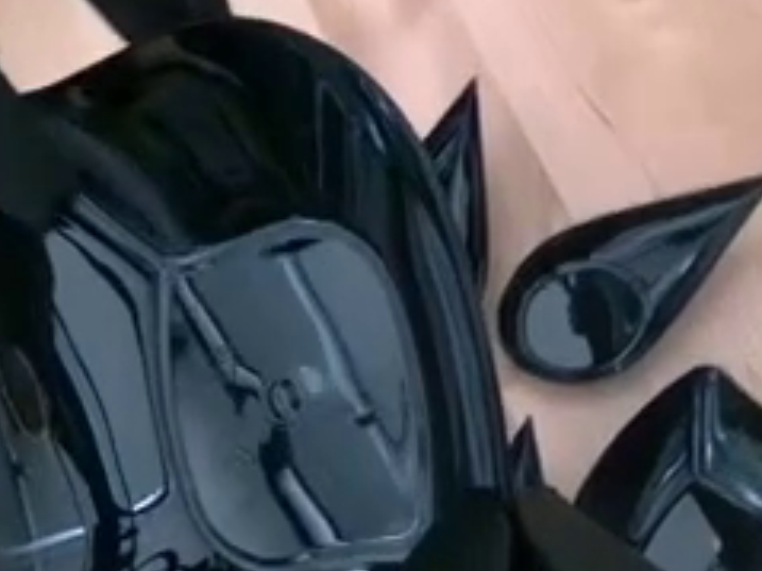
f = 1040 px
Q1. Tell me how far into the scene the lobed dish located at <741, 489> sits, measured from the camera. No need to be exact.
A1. 283 millimetres

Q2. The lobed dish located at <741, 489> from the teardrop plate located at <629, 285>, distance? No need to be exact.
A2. 75 millimetres

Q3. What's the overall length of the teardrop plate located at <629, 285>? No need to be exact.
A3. 79 millimetres

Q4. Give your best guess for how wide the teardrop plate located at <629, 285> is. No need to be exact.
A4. 40 millimetres

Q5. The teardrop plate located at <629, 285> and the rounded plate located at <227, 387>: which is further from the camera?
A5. the teardrop plate

